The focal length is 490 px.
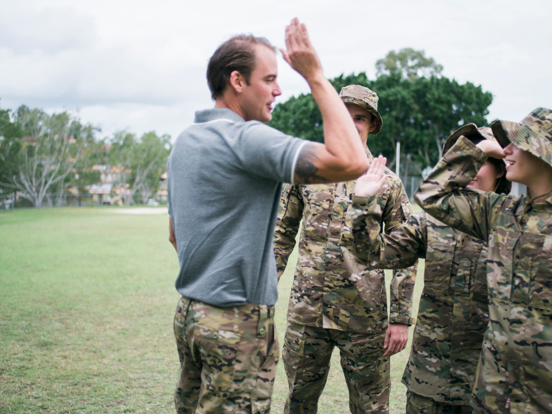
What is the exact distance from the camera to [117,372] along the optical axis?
499 centimetres

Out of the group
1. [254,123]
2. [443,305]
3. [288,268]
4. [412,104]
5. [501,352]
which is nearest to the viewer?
[254,123]

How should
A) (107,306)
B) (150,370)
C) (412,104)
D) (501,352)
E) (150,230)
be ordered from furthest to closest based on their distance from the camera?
(412,104) > (150,230) > (107,306) > (150,370) > (501,352)

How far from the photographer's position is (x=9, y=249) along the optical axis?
45.5 ft

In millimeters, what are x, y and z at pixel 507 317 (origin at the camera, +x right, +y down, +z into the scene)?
(1032, 494, 2104)

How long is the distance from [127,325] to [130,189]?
2531 inches

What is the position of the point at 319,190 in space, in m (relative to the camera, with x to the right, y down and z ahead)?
(0.29, -0.11, 3.21)

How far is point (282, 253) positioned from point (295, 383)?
851mm

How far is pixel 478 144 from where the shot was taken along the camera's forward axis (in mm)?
2380

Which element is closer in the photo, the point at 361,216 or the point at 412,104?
the point at 361,216

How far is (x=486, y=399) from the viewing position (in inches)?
84.1

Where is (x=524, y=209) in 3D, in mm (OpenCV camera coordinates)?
(1129, 10, 2145)

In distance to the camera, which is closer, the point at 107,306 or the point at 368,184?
the point at 368,184

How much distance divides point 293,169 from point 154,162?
6695 centimetres

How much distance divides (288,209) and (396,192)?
752mm

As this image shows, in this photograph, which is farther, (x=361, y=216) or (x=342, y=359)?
(x=342, y=359)

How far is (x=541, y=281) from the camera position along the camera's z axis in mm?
2015

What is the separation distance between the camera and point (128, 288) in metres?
9.11

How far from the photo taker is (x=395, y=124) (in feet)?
114

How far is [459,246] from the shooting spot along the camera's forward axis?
270 cm

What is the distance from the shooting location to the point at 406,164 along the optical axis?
3849 centimetres

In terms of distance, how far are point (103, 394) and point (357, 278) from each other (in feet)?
9.07

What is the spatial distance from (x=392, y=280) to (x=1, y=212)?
3320cm
